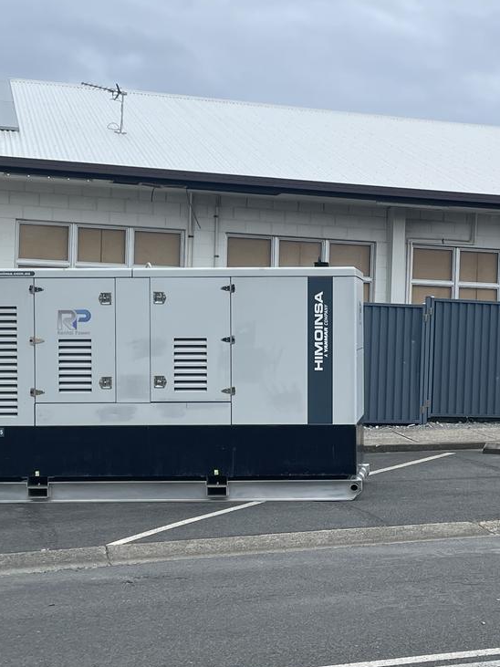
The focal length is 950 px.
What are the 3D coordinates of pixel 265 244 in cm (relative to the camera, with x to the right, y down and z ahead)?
(32, -177, 1886)

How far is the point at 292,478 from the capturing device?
34.8 ft

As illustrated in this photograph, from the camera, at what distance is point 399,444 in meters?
14.8

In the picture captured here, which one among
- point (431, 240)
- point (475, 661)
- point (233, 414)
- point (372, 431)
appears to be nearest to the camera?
point (475, 661)

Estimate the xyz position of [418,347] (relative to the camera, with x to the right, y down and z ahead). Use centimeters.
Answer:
(309, 25, 1747)

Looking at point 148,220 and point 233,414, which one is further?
point 148,220

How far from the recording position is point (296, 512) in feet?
32.7

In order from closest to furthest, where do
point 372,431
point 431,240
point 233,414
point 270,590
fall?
point 270,590, point 233,414, point 372,431, point 431,240

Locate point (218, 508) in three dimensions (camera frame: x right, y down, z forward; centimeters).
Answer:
(-34, 189, 1023)

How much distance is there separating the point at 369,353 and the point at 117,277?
25.2 ft

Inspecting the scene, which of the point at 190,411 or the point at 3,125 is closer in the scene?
the point at 190,411

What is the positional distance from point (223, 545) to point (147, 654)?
295cm

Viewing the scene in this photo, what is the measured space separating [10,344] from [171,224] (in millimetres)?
7886

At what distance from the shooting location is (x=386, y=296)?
1933cm

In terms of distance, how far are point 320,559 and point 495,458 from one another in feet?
21.5

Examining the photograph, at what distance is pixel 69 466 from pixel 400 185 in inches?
418

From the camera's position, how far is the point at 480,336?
1776cm

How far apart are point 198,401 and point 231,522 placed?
5.35ft

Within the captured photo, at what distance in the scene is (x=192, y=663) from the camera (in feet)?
17.9

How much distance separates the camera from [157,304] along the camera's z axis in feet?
34.8

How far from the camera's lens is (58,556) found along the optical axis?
8.18m

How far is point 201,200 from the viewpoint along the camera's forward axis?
18257mm

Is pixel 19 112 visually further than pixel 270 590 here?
Yes
